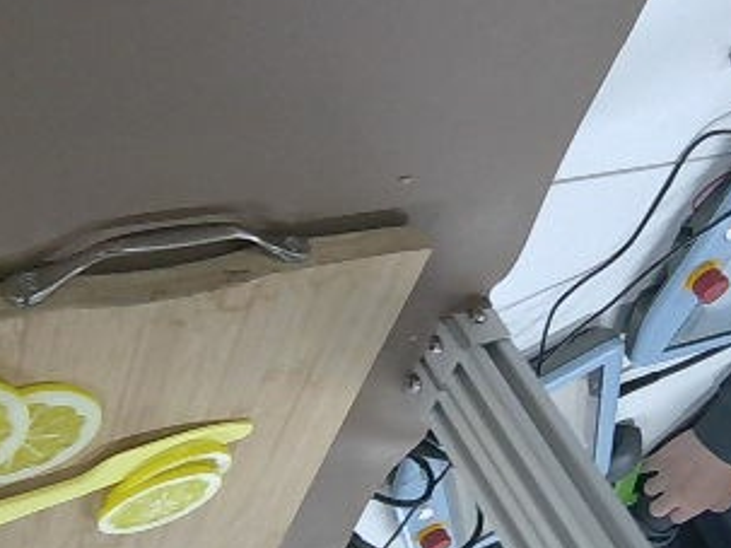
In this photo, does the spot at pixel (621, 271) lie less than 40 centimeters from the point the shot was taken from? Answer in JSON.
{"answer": false}
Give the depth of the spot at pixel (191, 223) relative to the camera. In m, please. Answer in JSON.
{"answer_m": 0.426}
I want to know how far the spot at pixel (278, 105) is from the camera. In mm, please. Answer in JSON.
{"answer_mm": 401}
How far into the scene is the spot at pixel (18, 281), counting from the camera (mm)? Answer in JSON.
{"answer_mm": 398}
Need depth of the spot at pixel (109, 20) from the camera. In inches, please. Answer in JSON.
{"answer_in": 13.4}
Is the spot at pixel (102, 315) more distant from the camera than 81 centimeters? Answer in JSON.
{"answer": false}
